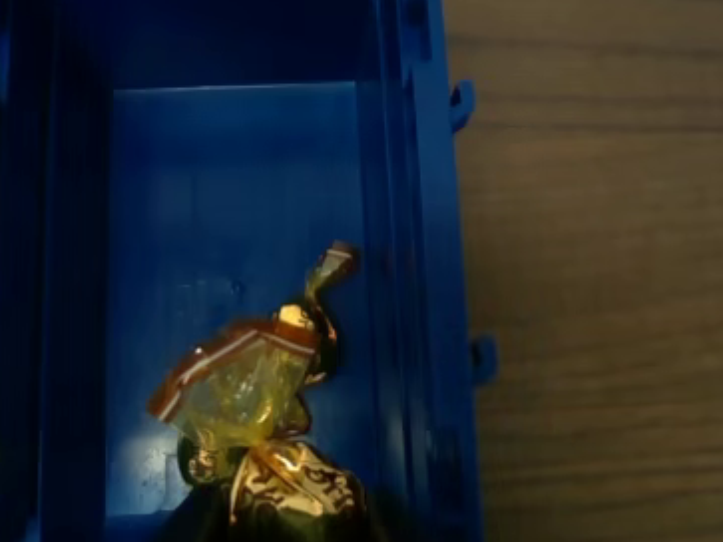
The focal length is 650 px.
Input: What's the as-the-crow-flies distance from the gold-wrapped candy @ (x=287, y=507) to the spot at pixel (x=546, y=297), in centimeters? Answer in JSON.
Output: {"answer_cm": 14.3}
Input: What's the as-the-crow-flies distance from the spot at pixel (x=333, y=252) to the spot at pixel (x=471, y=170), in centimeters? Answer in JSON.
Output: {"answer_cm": 5.6}
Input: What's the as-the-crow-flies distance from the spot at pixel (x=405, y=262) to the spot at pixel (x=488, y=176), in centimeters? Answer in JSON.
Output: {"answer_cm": 9.0}
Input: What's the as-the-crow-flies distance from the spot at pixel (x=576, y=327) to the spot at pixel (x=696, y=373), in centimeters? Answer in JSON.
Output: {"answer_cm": 4.0}
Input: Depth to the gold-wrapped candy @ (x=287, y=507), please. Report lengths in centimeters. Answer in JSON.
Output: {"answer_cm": 9.0}
